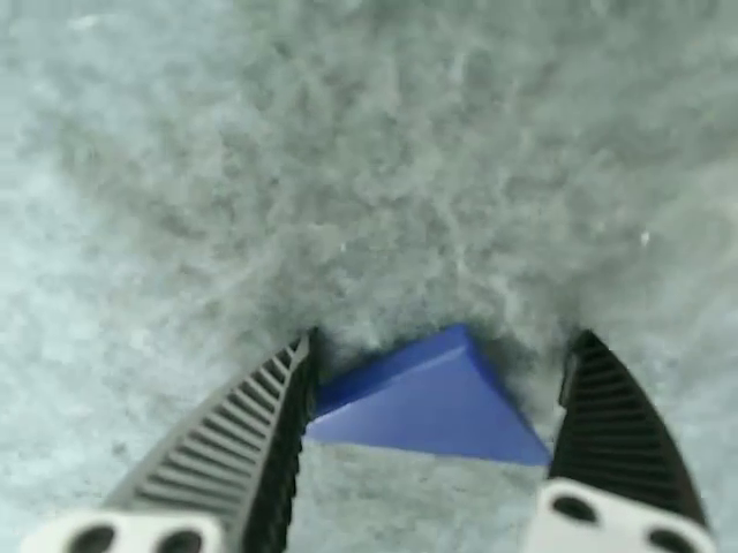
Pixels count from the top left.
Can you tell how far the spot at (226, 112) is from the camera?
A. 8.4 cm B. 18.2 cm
A.
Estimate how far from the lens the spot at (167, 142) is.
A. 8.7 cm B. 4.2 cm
A.
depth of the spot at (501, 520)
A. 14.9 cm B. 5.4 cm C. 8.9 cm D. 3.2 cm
A.
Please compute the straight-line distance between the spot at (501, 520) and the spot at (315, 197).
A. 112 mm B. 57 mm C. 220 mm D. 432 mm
A.
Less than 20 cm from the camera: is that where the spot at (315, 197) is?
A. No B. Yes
B.
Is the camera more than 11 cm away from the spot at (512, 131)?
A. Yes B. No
B.
